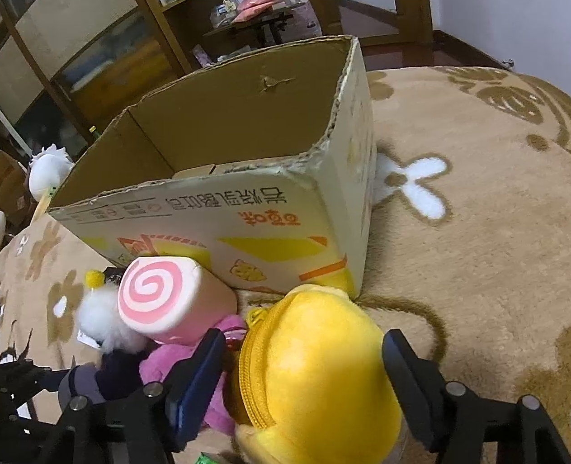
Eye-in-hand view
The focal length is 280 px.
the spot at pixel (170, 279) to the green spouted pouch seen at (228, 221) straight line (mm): no green spouted pouch visible
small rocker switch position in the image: small rocker switch not found
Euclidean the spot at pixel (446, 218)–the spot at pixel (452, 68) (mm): 282
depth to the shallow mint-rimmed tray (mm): shallow mint-rimmed tray not visible
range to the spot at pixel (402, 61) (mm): 1323
